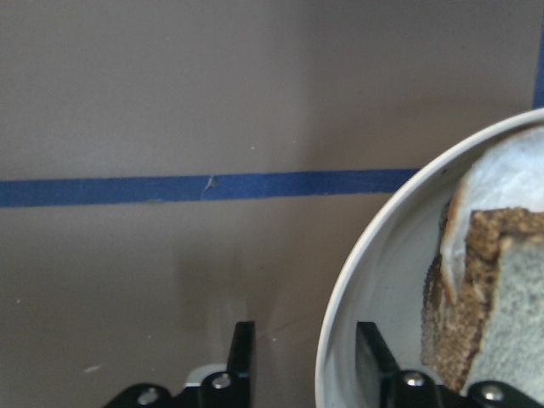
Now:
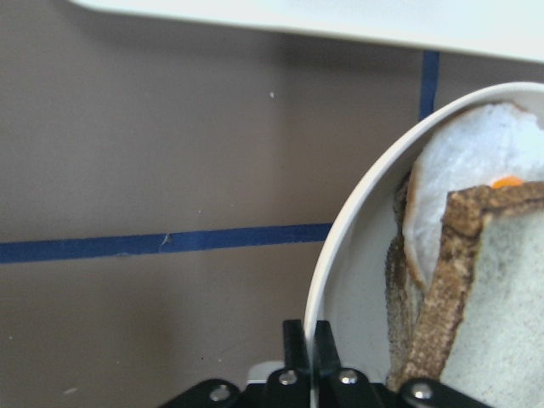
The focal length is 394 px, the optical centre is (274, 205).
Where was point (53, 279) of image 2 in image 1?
[69, 229]
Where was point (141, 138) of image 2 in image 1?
[179, 46]
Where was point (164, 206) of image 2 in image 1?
[208, 140]
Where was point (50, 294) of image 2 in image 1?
[65, 249]
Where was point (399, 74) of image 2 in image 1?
out of view
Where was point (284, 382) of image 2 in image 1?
on the gripper
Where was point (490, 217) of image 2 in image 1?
moved
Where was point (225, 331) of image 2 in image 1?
[281, 303]
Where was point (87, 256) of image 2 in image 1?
[111, 201]
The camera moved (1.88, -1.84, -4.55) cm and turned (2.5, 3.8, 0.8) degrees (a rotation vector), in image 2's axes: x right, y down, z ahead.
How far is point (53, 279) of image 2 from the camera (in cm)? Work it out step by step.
Match in image 1: (69, 229)
Lens distortion: small
With the camera's turn undone = (69, 229) rotated by (-2.5, -3.8, -0.8) degrees = (34, 251)
Disparity in y = 251 - 279 = -28 px
Pixels from centre = 251 - 205 = 46 px
Depth = (focal length * move down - pixels from centre * move ahead) / disparity = (394 * (-1.84) - 46 * (-4.55)) / (-28) = (-724.96 - (-209.3)) / (-28) = -515.66 / (-28) = 18.4 cm
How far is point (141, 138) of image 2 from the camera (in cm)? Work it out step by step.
Match in image 1: (179, 46)
Lens distortion: small
With the camera's turn undone = (179, 46) rotated by (-2.5, -3.8, -0.8) degrees = (151, 64)
Disparity in y = 64 - 138 = -74 px
Pixels from centre = 64 - 205 = -141 px
Depth = (focal length * move down - pixels from centre * move ahead) / disparity = (394 * (-1.84) - (-141) * (-4.55)) / (-74) = (-724.96 - 641.55) / (-74) = -1366.51 / (-74) = 18.5 cm
